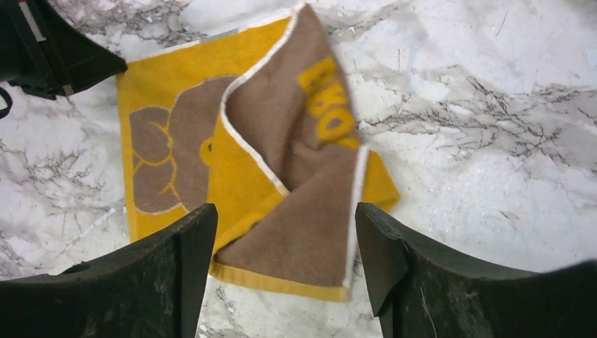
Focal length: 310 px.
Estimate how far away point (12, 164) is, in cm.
40.3
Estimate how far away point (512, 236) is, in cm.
23.4
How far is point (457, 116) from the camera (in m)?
0.251
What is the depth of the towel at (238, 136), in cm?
31.3
